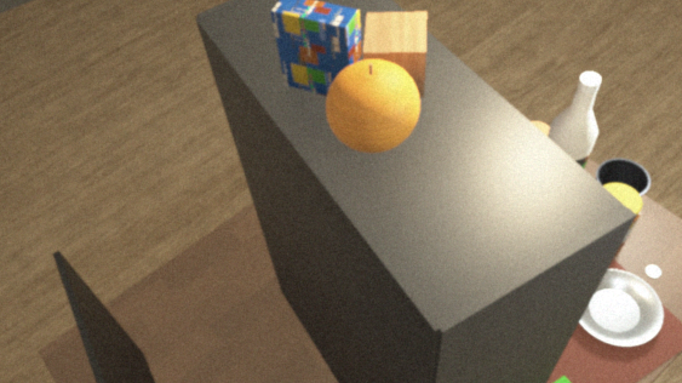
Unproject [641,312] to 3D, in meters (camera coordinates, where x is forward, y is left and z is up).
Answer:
(1.083, -0.503, -0.203)

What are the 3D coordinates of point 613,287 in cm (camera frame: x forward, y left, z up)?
(111.3, -46.9, -16.7)

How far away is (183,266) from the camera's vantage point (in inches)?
47.64

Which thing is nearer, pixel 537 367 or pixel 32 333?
pixel 537 367

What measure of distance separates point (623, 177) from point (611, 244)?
2.527ft

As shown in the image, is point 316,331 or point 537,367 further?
point 316,331

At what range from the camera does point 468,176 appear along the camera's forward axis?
20.52 inches

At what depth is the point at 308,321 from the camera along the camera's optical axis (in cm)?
102.1

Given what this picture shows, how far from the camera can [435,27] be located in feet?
8.468

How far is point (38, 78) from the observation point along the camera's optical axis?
8.494ft

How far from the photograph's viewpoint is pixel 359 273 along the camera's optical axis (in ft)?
1.837

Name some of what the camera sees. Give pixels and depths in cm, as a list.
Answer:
- plate (623, 310): 108.8 cm
- block (399, 43): 54.6 cm
- box (315, 41): 53.9 cm

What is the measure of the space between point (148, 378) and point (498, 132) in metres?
0.646

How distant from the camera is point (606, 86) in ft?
7.597

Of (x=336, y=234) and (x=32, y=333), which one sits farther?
(x=32, y=333)

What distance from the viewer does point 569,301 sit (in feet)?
1.838

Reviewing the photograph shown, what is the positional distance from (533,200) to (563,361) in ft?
2.110

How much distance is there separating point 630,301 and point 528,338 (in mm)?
615
